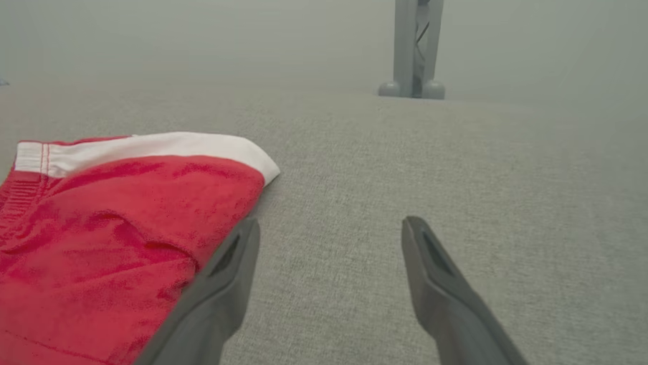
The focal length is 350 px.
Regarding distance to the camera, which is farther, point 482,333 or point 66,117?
point 66,117

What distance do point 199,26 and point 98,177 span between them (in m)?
0.54

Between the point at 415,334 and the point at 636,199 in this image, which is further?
the point at 636,199

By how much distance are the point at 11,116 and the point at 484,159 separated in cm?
49.7

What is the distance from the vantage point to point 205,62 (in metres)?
0.70

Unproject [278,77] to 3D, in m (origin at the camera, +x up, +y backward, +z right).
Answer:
(0.200, -0.685, -0.087)

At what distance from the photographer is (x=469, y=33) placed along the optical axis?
1.820 ft

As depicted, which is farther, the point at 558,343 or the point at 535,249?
the point at 535,249

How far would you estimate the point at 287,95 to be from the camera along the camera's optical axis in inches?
14.89

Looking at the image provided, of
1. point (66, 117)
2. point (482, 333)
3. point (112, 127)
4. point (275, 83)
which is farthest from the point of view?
point (275, 83)

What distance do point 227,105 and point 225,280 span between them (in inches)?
12.22

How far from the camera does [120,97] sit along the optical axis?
413mm

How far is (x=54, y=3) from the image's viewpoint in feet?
2.27

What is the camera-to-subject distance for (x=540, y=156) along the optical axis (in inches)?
10.14

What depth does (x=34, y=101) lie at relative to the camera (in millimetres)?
429

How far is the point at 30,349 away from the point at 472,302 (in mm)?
176

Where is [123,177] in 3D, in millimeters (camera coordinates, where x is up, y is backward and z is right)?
(3, -202, -115)

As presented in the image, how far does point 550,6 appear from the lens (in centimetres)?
49.7

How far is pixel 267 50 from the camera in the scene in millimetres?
654

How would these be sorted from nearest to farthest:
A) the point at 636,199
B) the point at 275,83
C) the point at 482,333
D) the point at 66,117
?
the point at 482,333 < the point at 636,199 < the point at 66,117 < the point at 275,83

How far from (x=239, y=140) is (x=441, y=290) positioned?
18.8cm

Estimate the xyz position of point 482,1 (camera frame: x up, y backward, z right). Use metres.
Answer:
(0.265, -0.521, 0.232)

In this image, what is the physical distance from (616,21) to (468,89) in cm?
21.4
